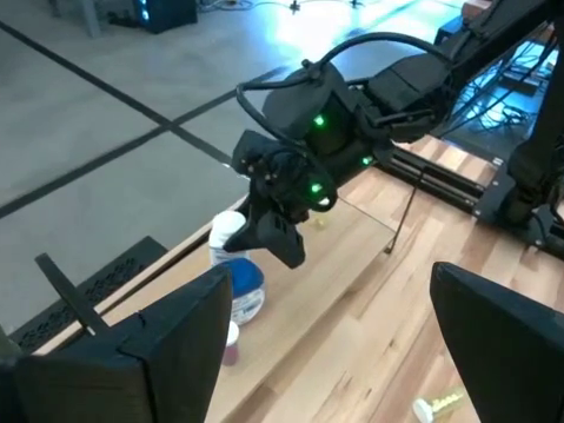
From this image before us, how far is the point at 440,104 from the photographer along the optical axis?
0.37 metres

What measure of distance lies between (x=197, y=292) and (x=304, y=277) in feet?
1.49

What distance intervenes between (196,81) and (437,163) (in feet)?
7.46

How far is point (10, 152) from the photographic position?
207.9 centimetres

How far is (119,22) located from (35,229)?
231.2cm

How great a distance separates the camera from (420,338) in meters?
0.52

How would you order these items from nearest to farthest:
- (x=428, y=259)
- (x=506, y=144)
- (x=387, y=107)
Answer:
(x=387, y=107)
(x=428, y=259)
(x=506, y=144)

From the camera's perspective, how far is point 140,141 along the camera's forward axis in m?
2.20

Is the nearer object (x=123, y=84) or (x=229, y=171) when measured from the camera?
(x=229, y=171)

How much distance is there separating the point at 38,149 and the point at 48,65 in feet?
3.34

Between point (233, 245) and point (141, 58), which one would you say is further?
point (141, 58)

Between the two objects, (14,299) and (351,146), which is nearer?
(351,146)

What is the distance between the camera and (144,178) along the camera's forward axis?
6.515 feet

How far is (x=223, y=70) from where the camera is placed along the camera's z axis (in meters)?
2.85

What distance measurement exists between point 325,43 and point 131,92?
1693 mm

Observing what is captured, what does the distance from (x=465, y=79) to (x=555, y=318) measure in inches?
14.60

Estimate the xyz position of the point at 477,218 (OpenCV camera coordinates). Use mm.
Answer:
(355, 13, 675)

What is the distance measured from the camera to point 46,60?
2.81m

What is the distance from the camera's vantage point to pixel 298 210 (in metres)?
0.42

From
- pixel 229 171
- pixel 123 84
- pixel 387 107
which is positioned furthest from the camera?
pixel 123 84

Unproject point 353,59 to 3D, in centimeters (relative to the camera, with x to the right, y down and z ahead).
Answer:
(58.3, -122.4, 305.5)

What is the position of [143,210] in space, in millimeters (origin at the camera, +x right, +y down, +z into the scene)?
(-655, -5, 1831)

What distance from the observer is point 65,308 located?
82.7cm
